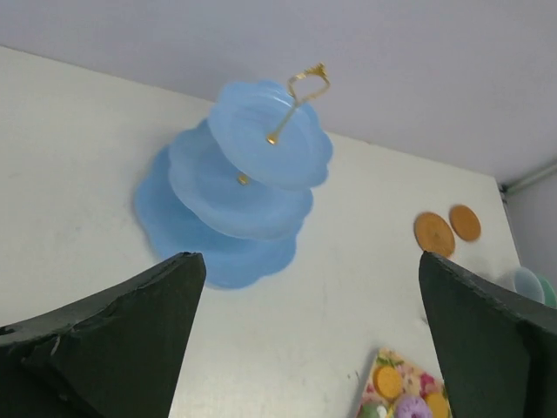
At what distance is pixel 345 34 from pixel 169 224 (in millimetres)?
392

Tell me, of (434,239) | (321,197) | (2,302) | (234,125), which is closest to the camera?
(234,125)

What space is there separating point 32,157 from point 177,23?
0.906 feet

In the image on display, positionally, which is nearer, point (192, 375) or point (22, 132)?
point (192, 375)

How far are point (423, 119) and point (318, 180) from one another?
40.3 centimetres

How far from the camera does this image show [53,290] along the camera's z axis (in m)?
0.493

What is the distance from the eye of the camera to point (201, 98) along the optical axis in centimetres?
69.8

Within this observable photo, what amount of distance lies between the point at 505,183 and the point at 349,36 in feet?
2.146

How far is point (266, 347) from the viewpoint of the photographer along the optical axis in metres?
0.556

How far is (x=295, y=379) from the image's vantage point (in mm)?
550

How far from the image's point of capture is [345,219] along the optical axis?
705mm

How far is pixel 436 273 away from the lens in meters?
0.123

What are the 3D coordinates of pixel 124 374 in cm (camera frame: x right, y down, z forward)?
(-3.7, 4.0, 9.3)

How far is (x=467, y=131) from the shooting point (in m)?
0.774

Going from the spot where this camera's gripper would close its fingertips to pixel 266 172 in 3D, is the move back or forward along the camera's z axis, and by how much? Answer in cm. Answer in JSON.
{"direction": "forward", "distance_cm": 27.9}

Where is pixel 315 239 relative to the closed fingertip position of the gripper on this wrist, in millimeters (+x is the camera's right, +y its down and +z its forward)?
(54, 34, 514)

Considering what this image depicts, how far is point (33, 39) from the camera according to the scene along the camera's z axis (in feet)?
1.946

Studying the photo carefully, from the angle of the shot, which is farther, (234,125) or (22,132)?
(22,132)

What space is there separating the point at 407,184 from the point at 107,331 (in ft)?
2.605

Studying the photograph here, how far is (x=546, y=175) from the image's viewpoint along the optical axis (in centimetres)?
86.1

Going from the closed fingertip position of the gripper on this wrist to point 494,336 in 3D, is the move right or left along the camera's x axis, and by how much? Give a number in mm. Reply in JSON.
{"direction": "right", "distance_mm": 38}

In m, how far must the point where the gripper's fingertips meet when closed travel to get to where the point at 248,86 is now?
0.356

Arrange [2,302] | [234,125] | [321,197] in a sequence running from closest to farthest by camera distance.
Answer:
[234,125], [2,302], [321,197]

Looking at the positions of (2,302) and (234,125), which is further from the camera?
(2,302)

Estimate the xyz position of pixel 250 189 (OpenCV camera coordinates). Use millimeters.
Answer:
(-38, -27, 533)

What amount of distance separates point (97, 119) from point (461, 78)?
0.613 metres

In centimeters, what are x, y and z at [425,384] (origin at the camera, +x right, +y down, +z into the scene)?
(24.9, 29.8, 61.5)
